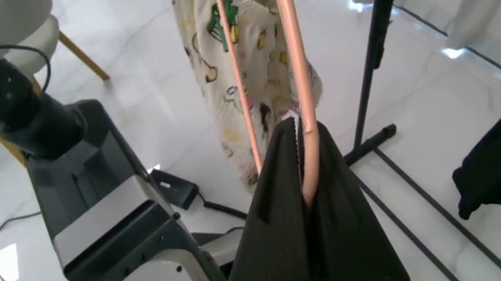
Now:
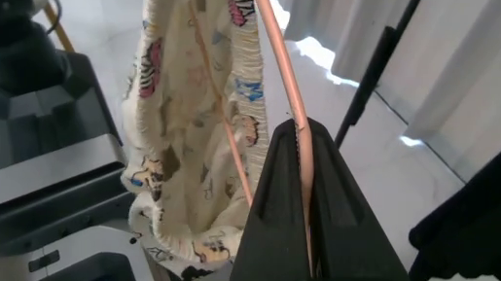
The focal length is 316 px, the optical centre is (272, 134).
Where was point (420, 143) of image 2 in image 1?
[465, 51]
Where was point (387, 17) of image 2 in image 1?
out of view
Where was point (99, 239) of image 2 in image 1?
[153, 273]
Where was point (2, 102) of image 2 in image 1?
[44, 171]
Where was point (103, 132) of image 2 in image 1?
[130, 174]
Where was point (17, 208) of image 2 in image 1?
[84, 260]
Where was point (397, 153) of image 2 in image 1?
[439, 71]
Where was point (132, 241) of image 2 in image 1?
[179, 269]
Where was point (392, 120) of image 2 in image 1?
[426, 36]
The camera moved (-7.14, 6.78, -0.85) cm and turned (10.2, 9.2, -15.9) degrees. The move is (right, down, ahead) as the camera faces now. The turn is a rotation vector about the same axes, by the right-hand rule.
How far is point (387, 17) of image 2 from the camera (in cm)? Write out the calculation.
Same point in image 1: out of view, so can't triangulate
Depth ≈ 156.4 cm
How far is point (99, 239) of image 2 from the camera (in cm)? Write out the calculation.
Same point in image 1: (153, 273)
Lens distortion: small
With the camera's turn undone = (153, 273) rotated by (-10.2, -9.2, 15.9) degrees = (25, 308)
Parallax in x = 25 - 99 = -74 px
Pixels from centre = 25 - 272 = -247 px
Depth = (focal length × move right - pixels from centre × move ahead) / parallax = (316 × (-7.14) - (-247) × (-0.85)) / (-74) = (-2256.24 - 209.95) / (-74) = -2466.19 / (-74) = 33.3 cm
